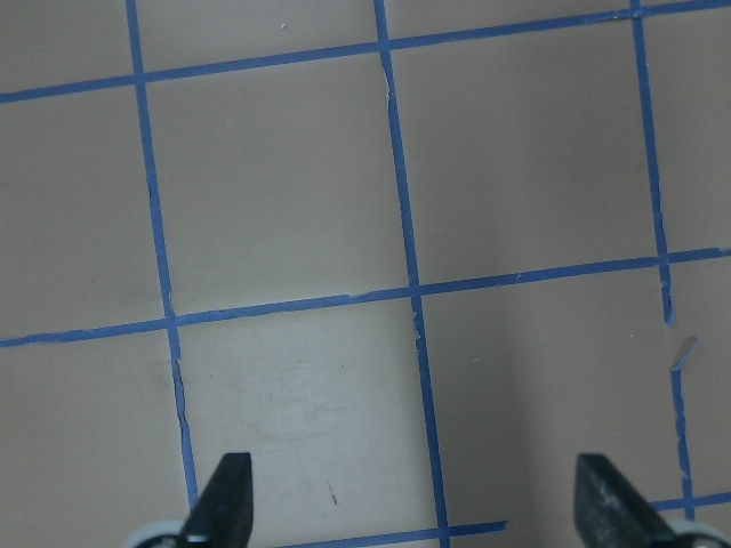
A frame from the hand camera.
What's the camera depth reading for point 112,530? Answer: About 52.7 centimetres.
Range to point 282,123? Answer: About 51.4 centimetres.
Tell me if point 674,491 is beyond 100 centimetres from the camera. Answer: No.
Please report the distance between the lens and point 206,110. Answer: About 51.5 centimetres.
